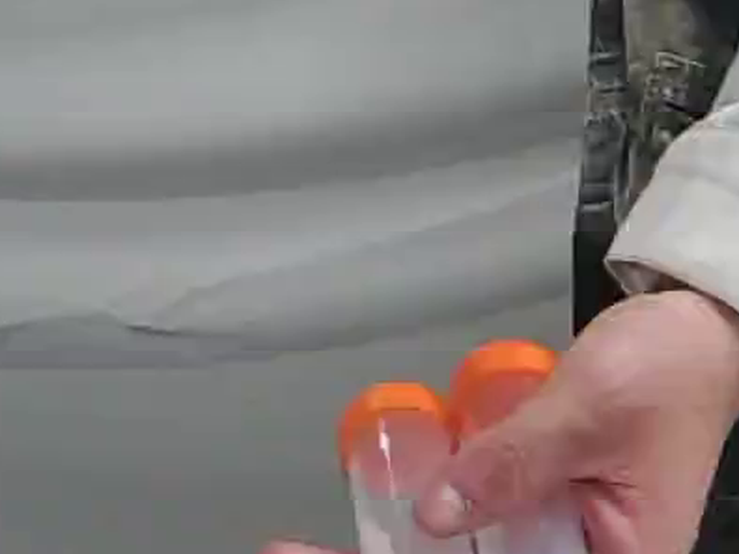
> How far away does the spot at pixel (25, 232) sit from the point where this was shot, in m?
1.002 meters
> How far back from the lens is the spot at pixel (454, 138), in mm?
958 millimeters
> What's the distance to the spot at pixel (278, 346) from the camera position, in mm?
980 millimeters
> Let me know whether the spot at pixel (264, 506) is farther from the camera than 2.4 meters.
no
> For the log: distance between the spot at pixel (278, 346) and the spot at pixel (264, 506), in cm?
9.5 centimeters
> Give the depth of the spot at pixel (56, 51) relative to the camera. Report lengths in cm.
98.8 centimeters
